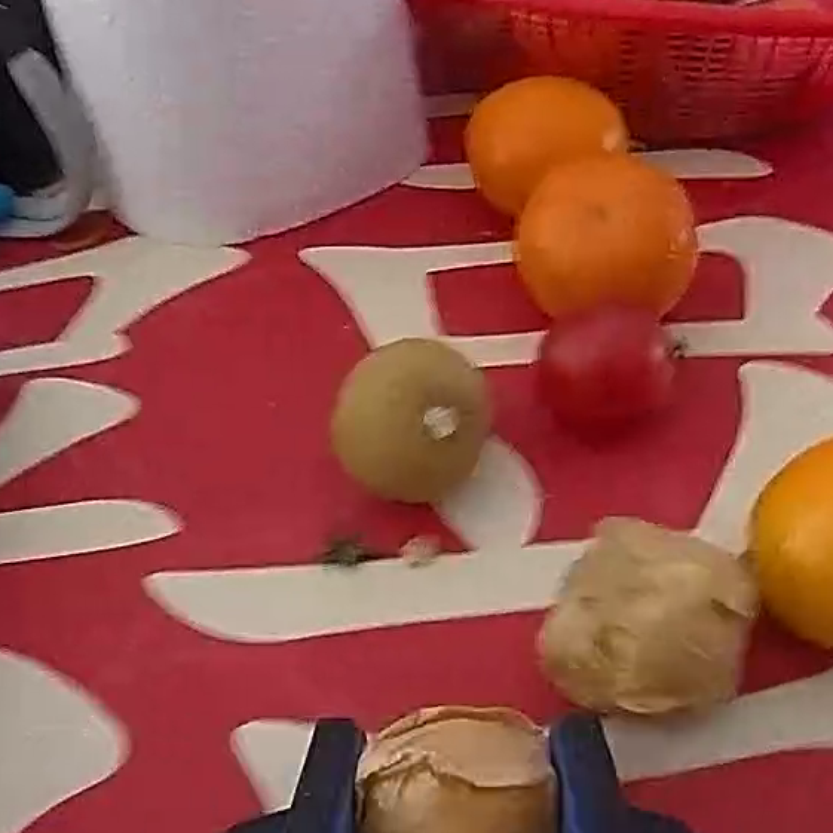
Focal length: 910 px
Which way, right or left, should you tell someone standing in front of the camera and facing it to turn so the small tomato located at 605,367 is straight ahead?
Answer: Left
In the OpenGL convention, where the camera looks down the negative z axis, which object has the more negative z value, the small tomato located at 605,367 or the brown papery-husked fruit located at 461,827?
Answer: The small tomato
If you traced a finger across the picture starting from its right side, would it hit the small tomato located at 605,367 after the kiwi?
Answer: No
